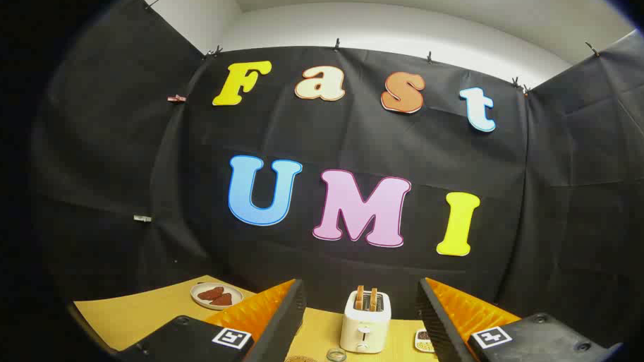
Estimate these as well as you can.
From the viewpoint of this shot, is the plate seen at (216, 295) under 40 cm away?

No

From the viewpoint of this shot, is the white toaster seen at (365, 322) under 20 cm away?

No

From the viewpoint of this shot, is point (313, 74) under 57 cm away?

No

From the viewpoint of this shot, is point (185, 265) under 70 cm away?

No

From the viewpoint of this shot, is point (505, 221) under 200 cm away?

Yes

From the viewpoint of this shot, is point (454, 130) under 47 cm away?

No

